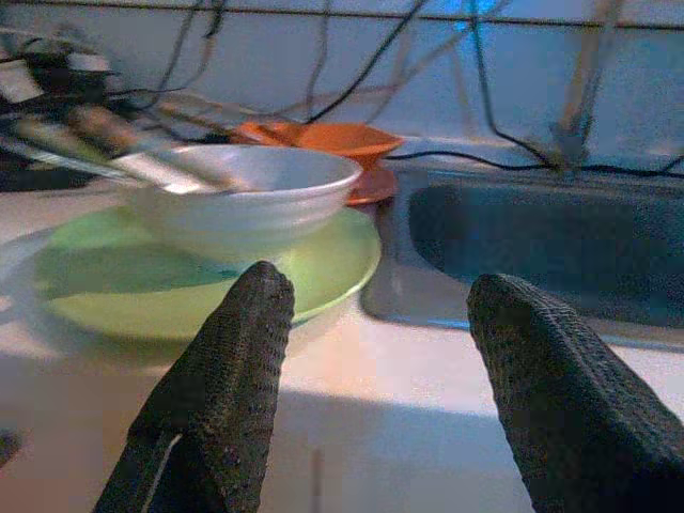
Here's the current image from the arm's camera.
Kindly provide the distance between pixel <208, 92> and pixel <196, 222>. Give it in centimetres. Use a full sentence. The real-world distance between pixel <208, 92> and pixel <196, 222> is approximately 50.4 cm.
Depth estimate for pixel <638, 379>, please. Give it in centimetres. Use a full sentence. In camera coordinates, pixel <638, 379> has a depth of 6.2 cm.
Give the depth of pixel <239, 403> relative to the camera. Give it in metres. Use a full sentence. Pixel <239, 403> is at a depth of 0.065 m.
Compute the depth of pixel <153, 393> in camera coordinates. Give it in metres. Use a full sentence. The range from the camera to pixel <153, 393> is 0.063 m.
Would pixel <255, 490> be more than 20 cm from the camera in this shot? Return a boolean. false
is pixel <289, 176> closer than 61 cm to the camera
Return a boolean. true
